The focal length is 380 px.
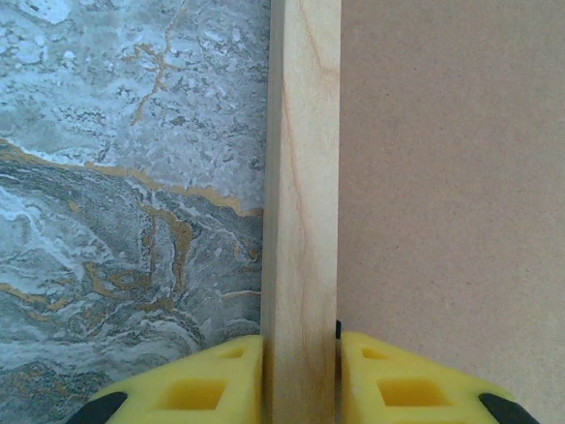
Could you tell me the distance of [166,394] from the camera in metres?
0.07

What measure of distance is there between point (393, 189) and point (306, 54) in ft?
0.15

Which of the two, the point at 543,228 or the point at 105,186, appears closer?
the point at 105,186

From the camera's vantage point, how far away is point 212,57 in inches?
3.96

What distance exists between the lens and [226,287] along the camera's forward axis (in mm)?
97

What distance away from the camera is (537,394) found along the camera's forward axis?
0.12 metres

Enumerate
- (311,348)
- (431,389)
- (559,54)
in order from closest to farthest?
(431,389)
(311,348)
(559,54)

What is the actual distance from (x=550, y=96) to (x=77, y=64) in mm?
147

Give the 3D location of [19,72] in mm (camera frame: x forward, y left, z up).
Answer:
(87, 59, 32)

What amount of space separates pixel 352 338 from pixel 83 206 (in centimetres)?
6.9

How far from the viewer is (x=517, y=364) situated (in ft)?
0.38

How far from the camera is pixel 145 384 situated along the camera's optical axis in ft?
0.22

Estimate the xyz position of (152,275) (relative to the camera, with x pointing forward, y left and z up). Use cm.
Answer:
(9.2, 3.1, -1.5)

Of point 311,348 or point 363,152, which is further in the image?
point 363,152

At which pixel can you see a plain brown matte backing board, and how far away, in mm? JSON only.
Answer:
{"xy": [465, 174], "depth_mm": 117}

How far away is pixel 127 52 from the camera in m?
0.09

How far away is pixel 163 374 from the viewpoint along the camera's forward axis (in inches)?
2.76

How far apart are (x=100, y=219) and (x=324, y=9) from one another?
0.243ft
